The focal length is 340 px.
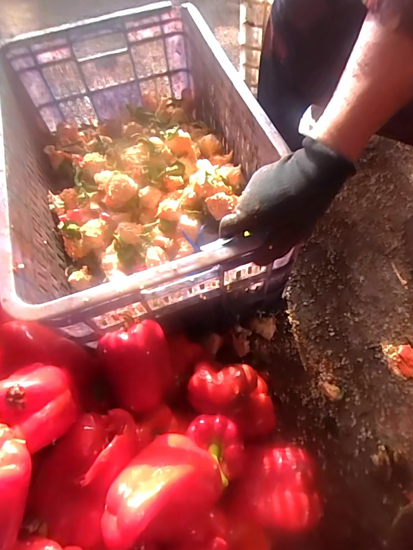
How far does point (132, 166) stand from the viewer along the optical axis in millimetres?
552

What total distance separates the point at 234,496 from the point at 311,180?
0.378 metres

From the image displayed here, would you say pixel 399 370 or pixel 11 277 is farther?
pixel 399 370

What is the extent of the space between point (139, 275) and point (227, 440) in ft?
0.735

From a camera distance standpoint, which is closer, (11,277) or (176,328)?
(11,277)

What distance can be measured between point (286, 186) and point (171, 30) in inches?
20.43

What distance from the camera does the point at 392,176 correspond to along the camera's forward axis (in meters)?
0.730

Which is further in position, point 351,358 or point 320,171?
point 351,358

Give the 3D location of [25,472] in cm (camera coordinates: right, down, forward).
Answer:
(-12.9, 14.0, 25.7)

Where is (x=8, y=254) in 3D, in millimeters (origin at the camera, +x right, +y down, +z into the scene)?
(-215, -23, 376)

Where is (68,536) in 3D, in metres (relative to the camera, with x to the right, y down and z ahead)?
(-0.124, 0.234, 0.326)

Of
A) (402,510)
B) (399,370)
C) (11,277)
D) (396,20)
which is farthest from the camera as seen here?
(399,370)

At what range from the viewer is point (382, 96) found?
288 millimetres

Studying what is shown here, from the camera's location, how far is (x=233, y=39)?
1028mm

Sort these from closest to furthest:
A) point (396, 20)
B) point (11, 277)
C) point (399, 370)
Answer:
point (396, 20) → point (11, 277) → point (399, 370)

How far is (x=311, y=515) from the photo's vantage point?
1.362 ft

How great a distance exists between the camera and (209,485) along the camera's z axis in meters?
0.362

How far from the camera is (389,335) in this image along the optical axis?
584 millimetres

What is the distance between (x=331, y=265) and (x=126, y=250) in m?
0.382

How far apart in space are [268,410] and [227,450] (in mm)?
94

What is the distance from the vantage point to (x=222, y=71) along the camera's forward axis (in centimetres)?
52.6

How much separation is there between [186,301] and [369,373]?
0.327 m

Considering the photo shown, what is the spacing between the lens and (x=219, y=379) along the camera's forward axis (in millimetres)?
446
